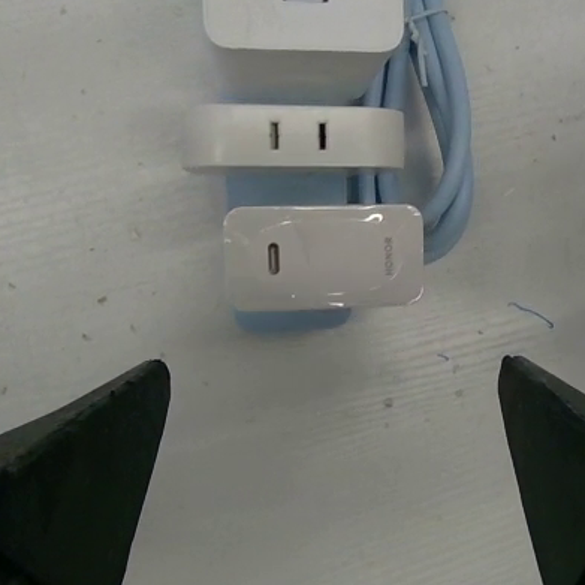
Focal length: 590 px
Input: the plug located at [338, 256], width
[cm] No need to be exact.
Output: Close to 3cm.
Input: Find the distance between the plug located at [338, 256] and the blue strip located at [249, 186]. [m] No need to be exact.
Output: I'd say 0.07m.
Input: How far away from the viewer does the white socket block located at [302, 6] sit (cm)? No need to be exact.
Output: About 16cm from the camera.
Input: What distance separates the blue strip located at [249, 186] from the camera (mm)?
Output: Maybe 215mm.
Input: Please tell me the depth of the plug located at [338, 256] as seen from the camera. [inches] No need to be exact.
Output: 6in.
